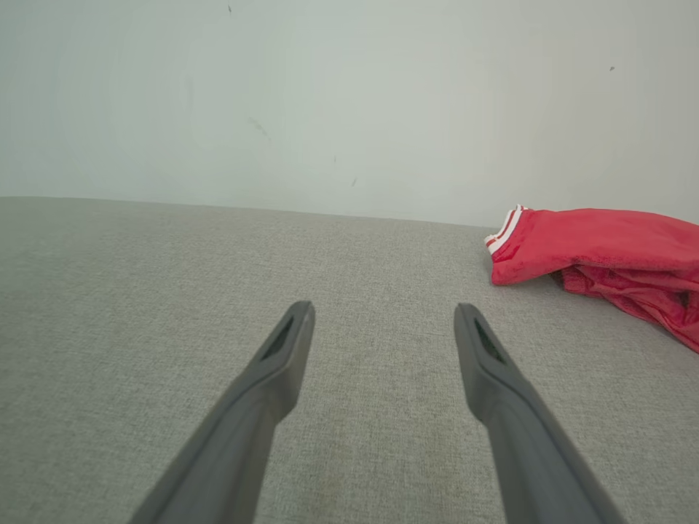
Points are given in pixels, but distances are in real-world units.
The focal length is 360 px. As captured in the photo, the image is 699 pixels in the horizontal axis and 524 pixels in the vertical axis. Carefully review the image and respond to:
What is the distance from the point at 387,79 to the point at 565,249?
43.0 cm

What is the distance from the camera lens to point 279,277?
0.342 metres

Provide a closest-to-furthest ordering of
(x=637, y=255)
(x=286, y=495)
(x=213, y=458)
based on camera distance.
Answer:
(x=213, y=458) → (x=286, y=495) → (x=637, y=255)

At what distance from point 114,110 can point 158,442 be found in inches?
26.73

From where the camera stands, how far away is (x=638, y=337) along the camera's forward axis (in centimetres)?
26.1

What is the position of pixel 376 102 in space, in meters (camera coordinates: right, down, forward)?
(0.044, -0.258, 0.604)

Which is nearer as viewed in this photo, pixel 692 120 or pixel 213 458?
pixel 213 458

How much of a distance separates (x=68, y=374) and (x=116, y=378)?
33 millimetres

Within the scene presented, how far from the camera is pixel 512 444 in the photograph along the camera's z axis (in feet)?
0.221

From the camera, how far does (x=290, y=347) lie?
93mm

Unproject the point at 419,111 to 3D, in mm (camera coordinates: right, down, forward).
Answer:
(114, -245, 597)

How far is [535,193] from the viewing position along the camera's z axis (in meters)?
0.614

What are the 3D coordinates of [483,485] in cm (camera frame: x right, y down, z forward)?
(6.8, 11.4, 16.8)

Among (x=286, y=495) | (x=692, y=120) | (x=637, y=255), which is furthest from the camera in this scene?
(x=692, y=120)

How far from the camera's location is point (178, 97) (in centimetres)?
65.8

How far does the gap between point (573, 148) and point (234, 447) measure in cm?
68.1

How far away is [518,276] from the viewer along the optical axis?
0.301 metres

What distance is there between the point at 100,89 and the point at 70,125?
0.099 m

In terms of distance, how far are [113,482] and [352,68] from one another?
23.47 inches

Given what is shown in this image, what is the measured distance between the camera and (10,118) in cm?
72.7

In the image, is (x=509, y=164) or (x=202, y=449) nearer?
(x=202, y=449)

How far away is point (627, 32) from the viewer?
1.649ft

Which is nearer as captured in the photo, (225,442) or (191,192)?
(225,442)
